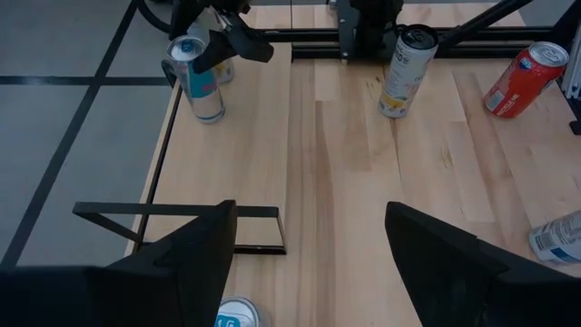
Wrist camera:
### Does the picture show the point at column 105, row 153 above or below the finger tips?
above

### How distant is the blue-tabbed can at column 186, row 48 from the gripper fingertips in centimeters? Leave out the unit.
36.8

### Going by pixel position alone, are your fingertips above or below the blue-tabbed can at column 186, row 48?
below

